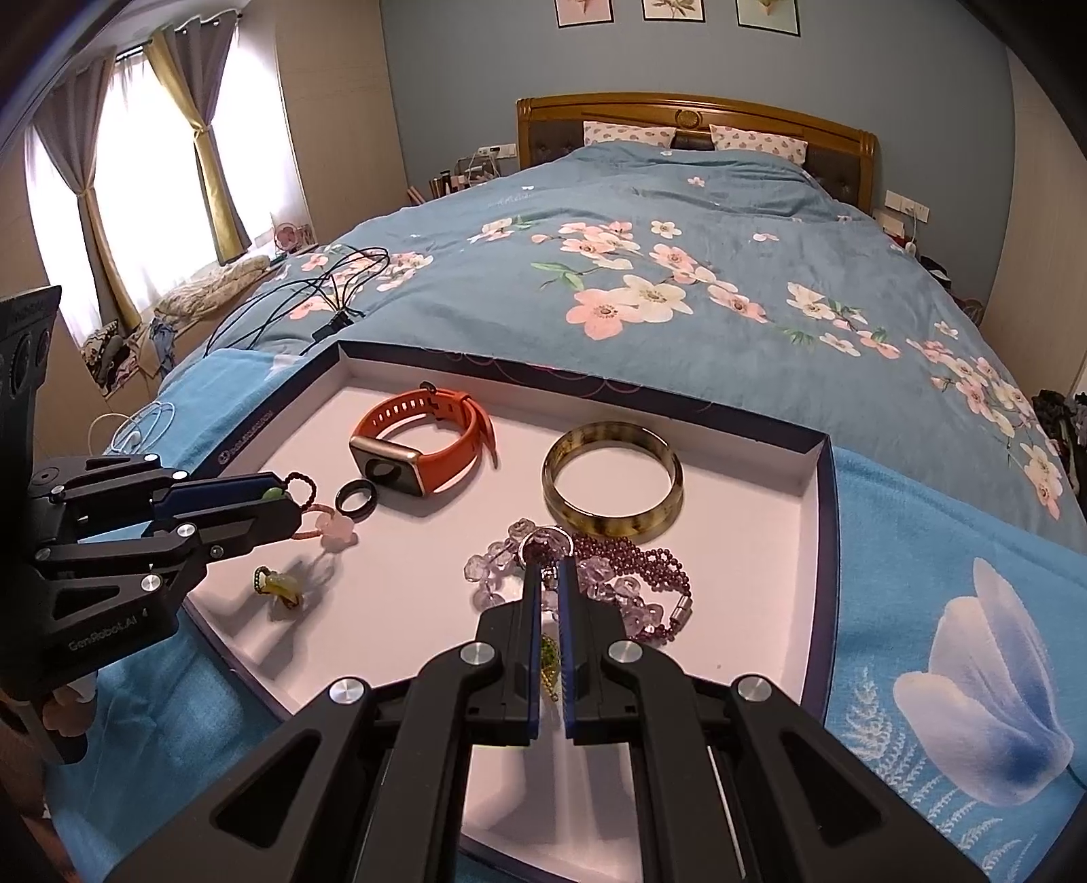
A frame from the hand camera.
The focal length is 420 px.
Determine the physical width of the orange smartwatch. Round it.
3 inches

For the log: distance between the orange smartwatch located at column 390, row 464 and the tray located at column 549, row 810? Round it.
6 inches

